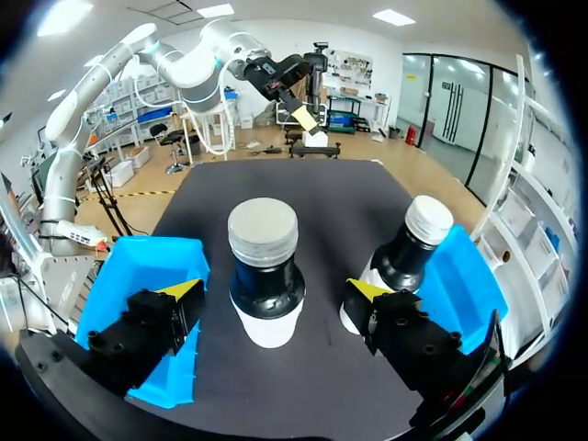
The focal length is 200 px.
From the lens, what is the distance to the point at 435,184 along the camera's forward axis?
214.3 centimetres

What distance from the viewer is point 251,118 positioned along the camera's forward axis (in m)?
3.568

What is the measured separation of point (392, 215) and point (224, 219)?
0.394 metres

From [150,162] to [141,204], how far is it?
125.6 centimetres

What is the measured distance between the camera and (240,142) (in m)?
2.924

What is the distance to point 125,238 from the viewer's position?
0.805 ft

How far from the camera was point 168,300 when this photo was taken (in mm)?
68

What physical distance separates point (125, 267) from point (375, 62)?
16.632 ft

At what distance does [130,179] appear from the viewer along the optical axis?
209.9 cm

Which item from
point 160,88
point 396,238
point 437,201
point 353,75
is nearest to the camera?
point 437,201

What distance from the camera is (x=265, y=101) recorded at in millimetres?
3520

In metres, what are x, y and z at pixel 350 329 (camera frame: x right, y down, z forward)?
(0.092, 0.157, 0.222)

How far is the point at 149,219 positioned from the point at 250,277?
1.851 metres

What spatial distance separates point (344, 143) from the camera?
9.886 ft

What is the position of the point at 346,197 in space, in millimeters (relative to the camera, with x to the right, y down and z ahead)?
(160, -43, 473)

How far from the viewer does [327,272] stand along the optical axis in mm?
307

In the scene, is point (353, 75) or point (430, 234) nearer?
point (430, 234)

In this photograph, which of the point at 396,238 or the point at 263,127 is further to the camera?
the point at 263,127

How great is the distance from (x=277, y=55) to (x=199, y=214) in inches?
163.84

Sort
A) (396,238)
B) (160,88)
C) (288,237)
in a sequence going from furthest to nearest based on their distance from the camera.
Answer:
(160,88), (396,238), (288,237)

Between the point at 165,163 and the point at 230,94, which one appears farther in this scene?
the point at 230,94

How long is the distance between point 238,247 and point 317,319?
206 millimetres

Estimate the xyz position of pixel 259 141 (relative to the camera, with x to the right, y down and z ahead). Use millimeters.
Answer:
(-383, -1194, 2965)
